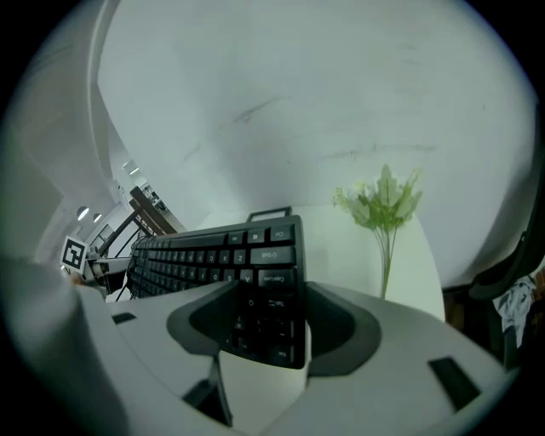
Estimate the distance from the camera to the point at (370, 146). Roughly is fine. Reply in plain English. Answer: Approximately 218 millimetres.
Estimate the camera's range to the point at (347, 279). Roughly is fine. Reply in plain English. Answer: It's about 198 millimetres away.
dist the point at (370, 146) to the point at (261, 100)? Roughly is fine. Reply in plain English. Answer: approx 262 millimetres
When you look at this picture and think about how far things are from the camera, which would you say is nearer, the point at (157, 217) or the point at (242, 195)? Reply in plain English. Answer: The point at (242, 195) is closer to the camera.
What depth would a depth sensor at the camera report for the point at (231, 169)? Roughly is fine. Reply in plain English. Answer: I'd say 396 millimetres.
